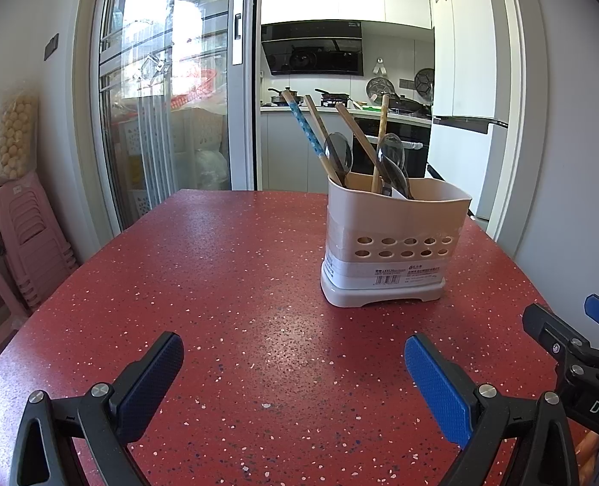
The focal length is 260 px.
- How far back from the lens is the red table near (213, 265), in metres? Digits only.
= 0.350
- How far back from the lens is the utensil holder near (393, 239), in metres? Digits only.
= 0.242
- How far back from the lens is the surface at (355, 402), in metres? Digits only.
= 0.179
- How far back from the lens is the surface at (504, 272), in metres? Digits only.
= 0.339
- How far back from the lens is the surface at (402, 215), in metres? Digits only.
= 0.228
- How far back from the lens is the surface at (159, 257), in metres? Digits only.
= 0.364
